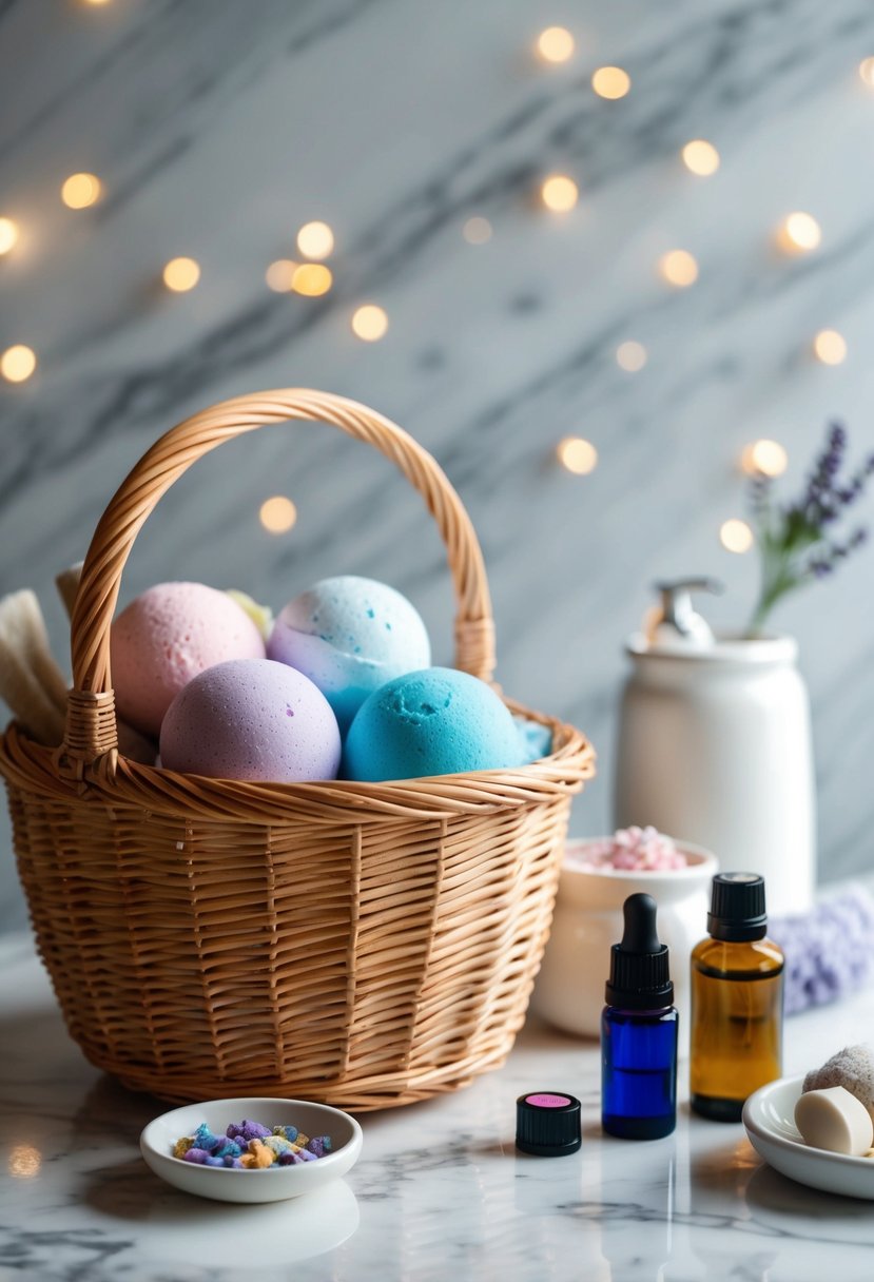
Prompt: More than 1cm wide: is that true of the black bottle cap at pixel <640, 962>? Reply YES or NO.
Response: YES

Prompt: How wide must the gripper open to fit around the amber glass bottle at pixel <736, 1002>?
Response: Somewhere near 3cm.

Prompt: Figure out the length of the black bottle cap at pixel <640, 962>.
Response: It comes to about 4cm.

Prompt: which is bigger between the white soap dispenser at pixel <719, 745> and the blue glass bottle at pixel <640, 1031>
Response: Probably the white soap dispenser.

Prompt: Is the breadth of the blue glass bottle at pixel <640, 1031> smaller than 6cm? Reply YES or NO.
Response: YES

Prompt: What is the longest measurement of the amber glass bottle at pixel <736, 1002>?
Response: I'd guess 9cm.

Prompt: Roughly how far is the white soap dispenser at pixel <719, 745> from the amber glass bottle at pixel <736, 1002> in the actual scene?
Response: About 19cm.

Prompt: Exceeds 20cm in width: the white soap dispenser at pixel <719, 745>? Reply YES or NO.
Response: NO

